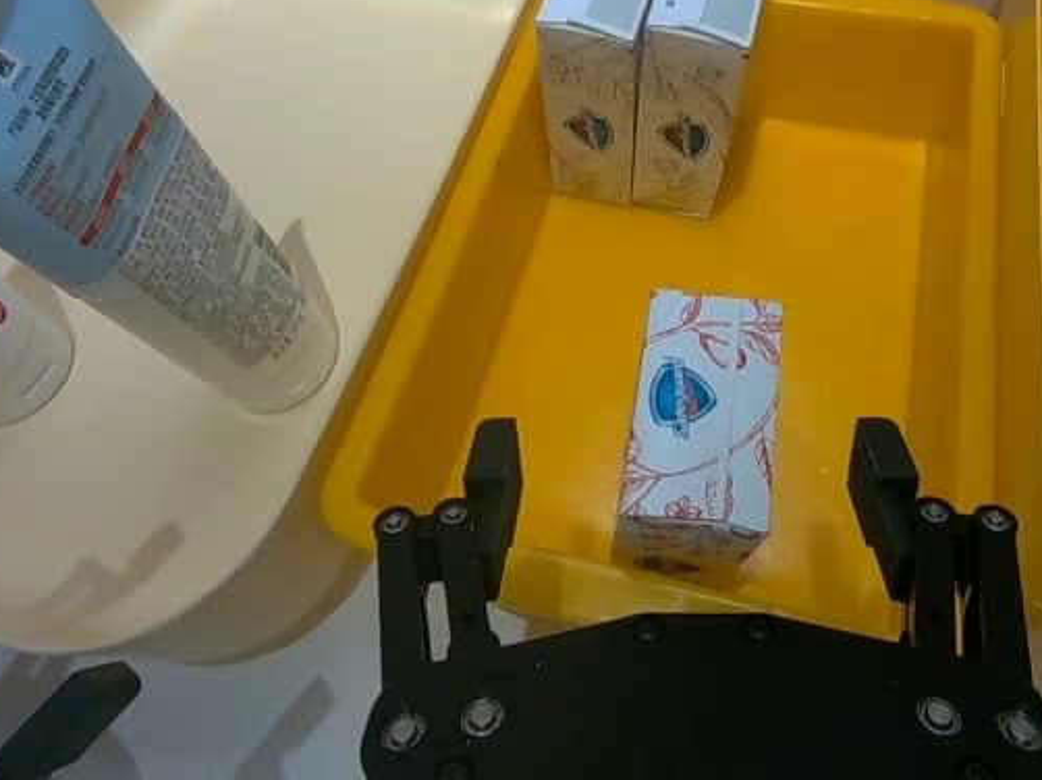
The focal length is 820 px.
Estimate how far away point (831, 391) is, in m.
0.308
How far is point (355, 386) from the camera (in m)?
0.236
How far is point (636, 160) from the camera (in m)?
0.323
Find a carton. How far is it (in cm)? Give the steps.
Position in the image: (588, 21)
Opposite edges: (540, 48), (637, 62)
Span in pixels = √((637 - 540)² + (62 - 48)²) = 98 px
Actual span ≈ 3.4 cm
Distance = focal length × actual span / span in pixels = 820 × 3.4 / 98 = 28.4 cm
